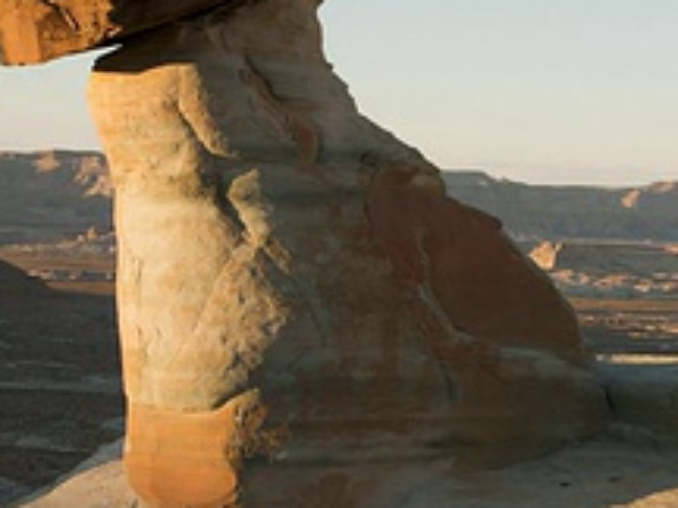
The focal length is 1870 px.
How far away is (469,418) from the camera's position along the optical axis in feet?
43.3

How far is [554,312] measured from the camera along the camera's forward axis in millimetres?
14245

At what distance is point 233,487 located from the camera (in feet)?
41.1

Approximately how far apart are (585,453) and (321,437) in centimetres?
211

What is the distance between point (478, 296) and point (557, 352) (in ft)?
2.59

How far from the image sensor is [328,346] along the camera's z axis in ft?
41.9

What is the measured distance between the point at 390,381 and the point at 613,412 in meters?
2.19

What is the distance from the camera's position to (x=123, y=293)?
1339cm

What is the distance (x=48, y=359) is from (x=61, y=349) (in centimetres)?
275

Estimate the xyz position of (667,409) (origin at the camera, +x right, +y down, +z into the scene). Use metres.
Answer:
(2.49, 1.18, 14.11)

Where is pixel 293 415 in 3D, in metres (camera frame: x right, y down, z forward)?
(-0.30, 1.08, 12.63)

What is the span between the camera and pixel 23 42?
13592mm

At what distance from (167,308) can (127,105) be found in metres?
1.45

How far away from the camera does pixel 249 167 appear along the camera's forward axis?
42.5 feet

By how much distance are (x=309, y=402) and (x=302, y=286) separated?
79cm

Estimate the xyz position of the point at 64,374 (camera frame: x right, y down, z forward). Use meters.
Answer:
(-8.25, 3.69, 58.19)

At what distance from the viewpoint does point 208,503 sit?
1259 centimetres

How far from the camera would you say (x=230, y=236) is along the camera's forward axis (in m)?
12.8
